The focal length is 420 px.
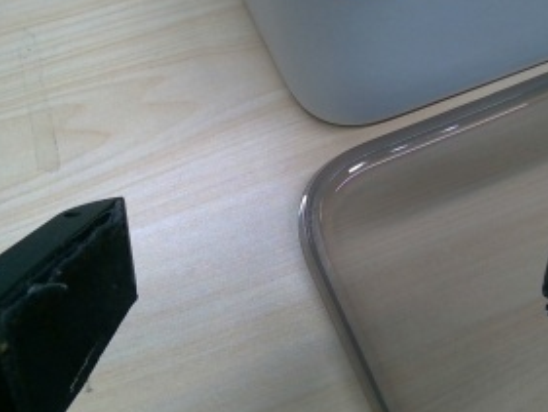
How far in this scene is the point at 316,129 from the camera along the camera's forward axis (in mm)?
184

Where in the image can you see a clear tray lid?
(484, 252)

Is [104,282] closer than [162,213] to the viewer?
Yes

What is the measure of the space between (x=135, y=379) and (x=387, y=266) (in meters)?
0.099

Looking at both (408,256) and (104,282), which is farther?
(408,256)

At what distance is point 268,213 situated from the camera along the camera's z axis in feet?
0.560

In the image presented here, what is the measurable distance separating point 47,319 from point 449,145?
0.157 metres

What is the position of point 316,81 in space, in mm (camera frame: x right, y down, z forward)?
(16, -47, 159)

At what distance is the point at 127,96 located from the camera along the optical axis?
20.2cm

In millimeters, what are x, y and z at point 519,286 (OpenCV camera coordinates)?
(90, 29, 147)

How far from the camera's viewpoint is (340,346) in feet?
0.485

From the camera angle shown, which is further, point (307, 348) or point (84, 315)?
point (307, 348)

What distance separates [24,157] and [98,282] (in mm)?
141

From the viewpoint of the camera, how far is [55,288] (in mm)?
70

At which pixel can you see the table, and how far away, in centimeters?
[139, 106], 19.9 centimeters

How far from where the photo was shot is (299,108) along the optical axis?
18.9 cm

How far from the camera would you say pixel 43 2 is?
0.233 m

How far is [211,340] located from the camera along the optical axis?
154 mm

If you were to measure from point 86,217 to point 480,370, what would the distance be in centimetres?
13.1
